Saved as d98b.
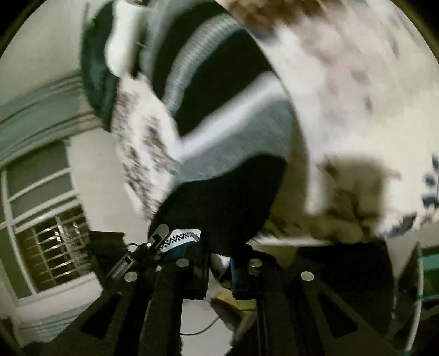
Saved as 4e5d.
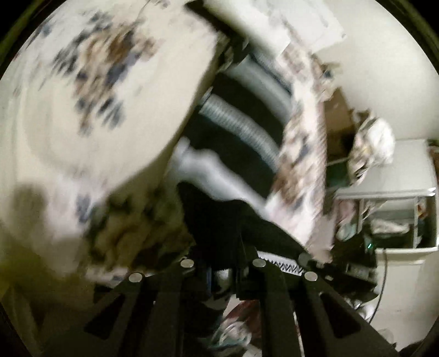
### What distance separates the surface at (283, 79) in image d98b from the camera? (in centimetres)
~13.1 cm

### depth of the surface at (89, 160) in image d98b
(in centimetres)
~128.2 cm

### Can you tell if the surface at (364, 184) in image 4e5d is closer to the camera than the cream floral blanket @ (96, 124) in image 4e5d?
no

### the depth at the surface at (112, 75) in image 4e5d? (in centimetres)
~17.9 cm

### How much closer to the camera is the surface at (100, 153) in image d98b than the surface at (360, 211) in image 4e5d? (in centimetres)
36.3 cm

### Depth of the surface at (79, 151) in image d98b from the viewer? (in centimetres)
~122.4 cm

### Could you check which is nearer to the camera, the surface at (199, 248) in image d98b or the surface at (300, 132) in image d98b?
the surface at (199, 248) in image d98b

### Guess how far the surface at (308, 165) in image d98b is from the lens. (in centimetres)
~15.5 cm

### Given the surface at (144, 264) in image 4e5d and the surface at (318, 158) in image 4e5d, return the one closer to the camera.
the surface at (144, 264) in image 4e5d

